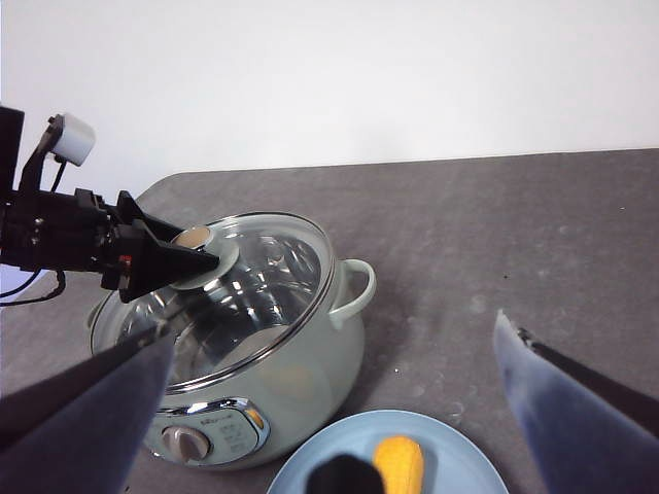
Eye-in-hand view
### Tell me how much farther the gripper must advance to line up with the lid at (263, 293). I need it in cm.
36.5 centimetres

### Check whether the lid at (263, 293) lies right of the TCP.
no

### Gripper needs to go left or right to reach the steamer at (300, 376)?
left

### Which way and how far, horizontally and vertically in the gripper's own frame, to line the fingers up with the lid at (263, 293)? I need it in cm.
left: 8.5 centimetres / down: 17.4 centimetres

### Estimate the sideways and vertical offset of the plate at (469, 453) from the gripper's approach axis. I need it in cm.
right: 10.7 centimetres / down: 22.3 centimetres

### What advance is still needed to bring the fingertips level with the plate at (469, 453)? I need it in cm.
17.7 centimetres

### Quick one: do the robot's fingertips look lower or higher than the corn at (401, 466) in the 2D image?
higher

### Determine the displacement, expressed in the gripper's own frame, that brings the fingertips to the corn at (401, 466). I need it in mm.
right: 50 millimetres / down: 218 millimetres / forward: 159 millimetres

